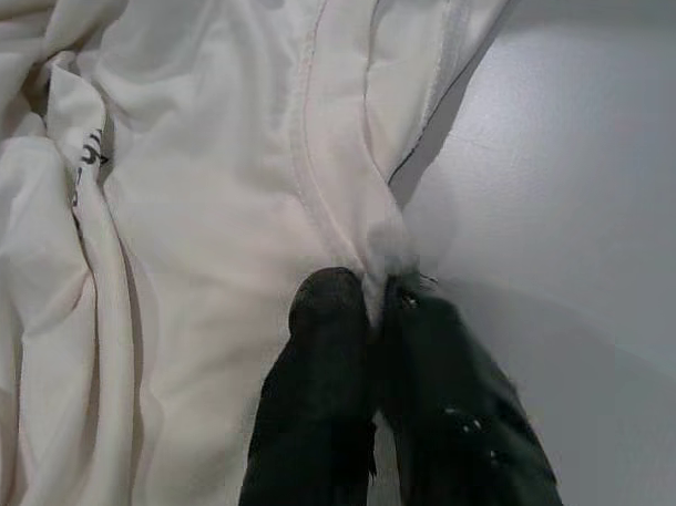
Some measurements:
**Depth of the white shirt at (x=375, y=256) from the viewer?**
roughly 10.3 centimetres

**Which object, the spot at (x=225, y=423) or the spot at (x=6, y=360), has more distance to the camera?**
the spot at (x=6, y=360)

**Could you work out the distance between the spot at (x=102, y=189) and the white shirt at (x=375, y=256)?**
roughly 12.1 centimetres

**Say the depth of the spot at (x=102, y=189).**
roughly 16.8 centimetres

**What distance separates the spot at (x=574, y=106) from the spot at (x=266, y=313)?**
roughly 9.3 centimetres

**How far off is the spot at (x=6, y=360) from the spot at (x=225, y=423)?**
roughly 9.1 centimetres

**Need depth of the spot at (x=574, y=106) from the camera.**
roughly 11.1 centimetres

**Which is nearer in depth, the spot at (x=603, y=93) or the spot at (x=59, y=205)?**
the spot at (x=603, y=93)

